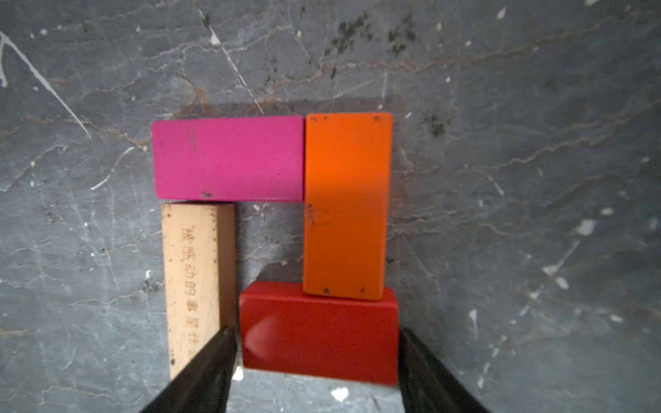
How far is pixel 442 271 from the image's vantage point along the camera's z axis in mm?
91

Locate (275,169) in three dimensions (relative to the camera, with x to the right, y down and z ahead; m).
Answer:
(-0.015, -0.012, 0.083)

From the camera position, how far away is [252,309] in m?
0.090

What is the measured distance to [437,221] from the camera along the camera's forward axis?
9.0 cm

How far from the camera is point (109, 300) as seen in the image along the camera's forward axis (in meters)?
0.120

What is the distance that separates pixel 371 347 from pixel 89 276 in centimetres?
14.4

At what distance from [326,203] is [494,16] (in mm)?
84

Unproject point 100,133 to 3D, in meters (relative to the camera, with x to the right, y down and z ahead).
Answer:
(-0.105, -0.033, 0.111)

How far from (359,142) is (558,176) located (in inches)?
2.84

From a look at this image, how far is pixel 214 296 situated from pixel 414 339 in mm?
78

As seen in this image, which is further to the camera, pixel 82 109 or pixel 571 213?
pixel 82 109

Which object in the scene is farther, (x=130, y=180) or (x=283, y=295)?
(x=130, y=180)

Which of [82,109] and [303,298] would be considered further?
[82,109]

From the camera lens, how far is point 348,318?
8.4cm

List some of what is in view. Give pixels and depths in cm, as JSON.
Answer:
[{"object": "orange brick", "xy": [347, 204], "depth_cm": 8.0}, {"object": "magenta brick", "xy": [229, 159], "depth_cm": 8.5}, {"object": "red brick", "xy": [318, 332], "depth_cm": 8.6}, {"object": "tan brick", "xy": [195, 279], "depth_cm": 9.4}]

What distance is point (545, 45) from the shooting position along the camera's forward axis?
78mm

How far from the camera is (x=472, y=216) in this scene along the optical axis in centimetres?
8.7

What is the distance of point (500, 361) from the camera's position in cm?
9.1
